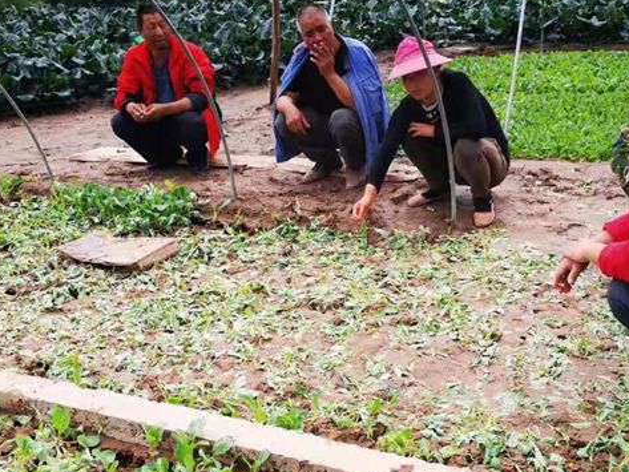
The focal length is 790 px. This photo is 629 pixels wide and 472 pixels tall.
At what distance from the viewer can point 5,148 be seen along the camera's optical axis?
788 centimetres

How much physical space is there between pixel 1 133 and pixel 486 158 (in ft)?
20.0

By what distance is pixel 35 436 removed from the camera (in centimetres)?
282

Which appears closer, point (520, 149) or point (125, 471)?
point (125, 471)

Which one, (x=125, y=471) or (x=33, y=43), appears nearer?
(x=125, y=471)

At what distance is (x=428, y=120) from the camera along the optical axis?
15.1 ft

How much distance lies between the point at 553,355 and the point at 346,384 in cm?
84

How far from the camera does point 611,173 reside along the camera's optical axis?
5493 mm

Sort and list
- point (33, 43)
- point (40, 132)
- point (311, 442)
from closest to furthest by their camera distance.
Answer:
1. point (311, 442)
2. point (40, 132)
3. point (33, 43)

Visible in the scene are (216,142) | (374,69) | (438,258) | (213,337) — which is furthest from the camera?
(216,142)

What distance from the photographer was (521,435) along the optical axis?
8.48 ft

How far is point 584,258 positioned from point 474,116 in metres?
1.96

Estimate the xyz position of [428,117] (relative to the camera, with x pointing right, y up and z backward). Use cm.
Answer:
(66, 68, -459)

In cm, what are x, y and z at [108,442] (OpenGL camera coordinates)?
(-72, -72, -273)

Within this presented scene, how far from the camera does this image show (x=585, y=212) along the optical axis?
15.5 feet

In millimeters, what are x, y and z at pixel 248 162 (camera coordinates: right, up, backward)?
(-525, 575, -6329)

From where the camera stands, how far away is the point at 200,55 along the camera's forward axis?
239 inches

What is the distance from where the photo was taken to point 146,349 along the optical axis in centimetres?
348

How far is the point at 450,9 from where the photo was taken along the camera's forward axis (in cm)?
1321

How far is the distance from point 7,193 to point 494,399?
14.4ft

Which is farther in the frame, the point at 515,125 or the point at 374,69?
the point at 515,125

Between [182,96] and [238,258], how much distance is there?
78.6 inches

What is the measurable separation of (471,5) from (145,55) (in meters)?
8.76
